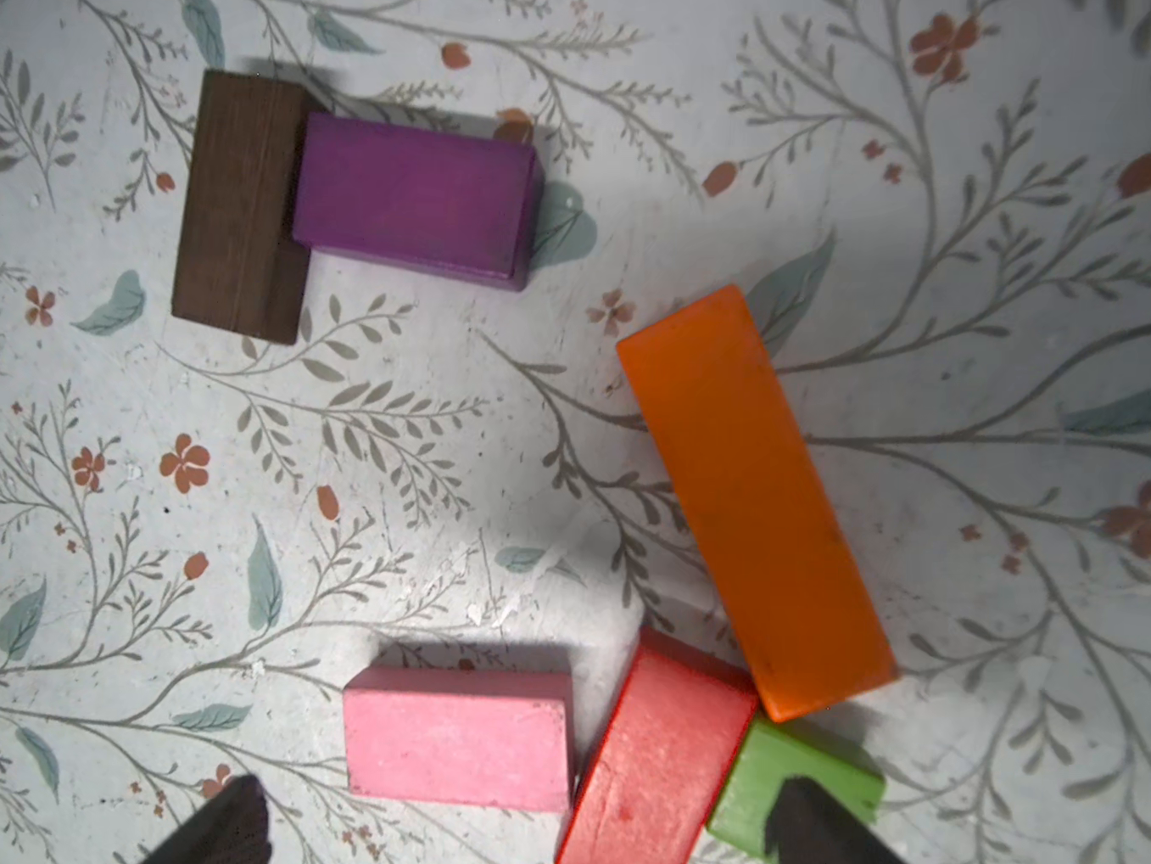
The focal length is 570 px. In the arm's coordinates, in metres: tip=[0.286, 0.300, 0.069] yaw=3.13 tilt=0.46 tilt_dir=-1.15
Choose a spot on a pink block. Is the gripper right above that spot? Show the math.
Pink block: pixel (448, 735)
Spot straight below the gripper: (573, 687)
Gap right in the picture ≈ -0.031 m
Gap up in the picture ≈ -0.012 m
Picture right, in the arm's axes = (cos(yaw), sin(yaw)) = (cos(3.13), sin(3.13)) = (-1.000, 0.012)
Picture up, in the arm's axes = (-sin(yaw), cos(yaw)) = (-0.012, -1.000)
Move = gap right × picture right + gap up × picture up = -0.031 × (-1.000, 0.012) + (-0.012) × (-0.012, -1.000) = (0.031, 0.012) m
New position = tip + move = (0.286, 0.300) + (0.031, 0.012) = (0.317, 0.312) m
Distance to move = √(0.031² + 0.012²) = 0.033 m
Lined up (within 0.02 m)? 0.033 ≥ 0.02, so no
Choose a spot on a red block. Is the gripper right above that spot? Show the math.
Red block: pixel (685, 707)
Spot straight below the gripper: (573, 687)
Gap right in the picture ≈ 0.028 m
Gap up in the picture ≈ -0.001 m
Picture right, in the arm's axes = (cos(yaw), sin(yaw)) = (cos(3.13), sin(3.13)) = (-1.000, 0.012)
Picture up, in the arm's axes = (-sin(yaw), cos(yaw)) = (-0.012, -1.000)
Move = gap right × picture right + gap up × picture up = 0.028 × (-1.000, 0.012) + (-0.001) × (-0.012, -1.000) = (-0.028, 0.001) m
New position = tip + move = (0.286, 0.300) + (-0.028, 0.001) = (0.258, 0.301) m
Distance to move = √((-0.028)² + 0.001²) = 0.028 m
Lined up (within 0.02 m)? 0.028 ≥ 0.02, so no
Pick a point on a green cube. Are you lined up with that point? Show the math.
Green cube: pixel (776, 756)
Spot straight below the gripper: (573, 687)
Gap right in the picture ≈ 0.048 m
Gap up in the picture ≈ -0.008 m
Picture right, in the arm's axes = (cos(yaw), sin(yaw)) = (cos(3.13), sin(3.13)) = (-1.000, 0.012)
Picture up, in the arm's axes = (-sin(yaw), cos(yaw)) = (-0.012, -1.000)
Move = gap right × picture right + gap up × picture up = 0.048 × (-1.000, 0.012) + (-0.008) × (-0.012, -1.000) = (-0.048, 0.009) m
New position = tip + move = (0.286, 0.300) + (-0.048, 0.009) = (0.238, 0.309) m
Distance to move = √((-0.048)² + 0.009²) = 0.049 m
Lined up (within 0.02 m)? 0.049 ≥ 0.02, so no
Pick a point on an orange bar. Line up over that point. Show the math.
Orange bar: pixel (697, 363)
Spot straight below the gripper: (573, 687)
Gap right in the picture ≈ 0.028 m
Gap up in the picture ≈ 0.074 m
Picture right, in the arm's axes = (cos(yaw), sin(yaw)) = (cos(3.13), sin(3.13)) = (-1.000, 0.012)
Picture up, in the arm's axes = (-sin(yaw), cos(yaw)) = (-0.012, -1.000)
Move = gap right × picture right + gap up × picture up = 0.028 × (-1.000, 0.012) + 0.074 × (-0.012, -1.000) = (-0.029, -0.074) m
New position = tip + move = (0.286, 0.300) + (-0.029, -0.074) = (0.257, 0.226) m
Distance to move = √((-0.029)² + (-0.074)²) = 0.079 m
Lined up to begin with (within 0.02 m)? 0.079 ≥ 0.02, so no
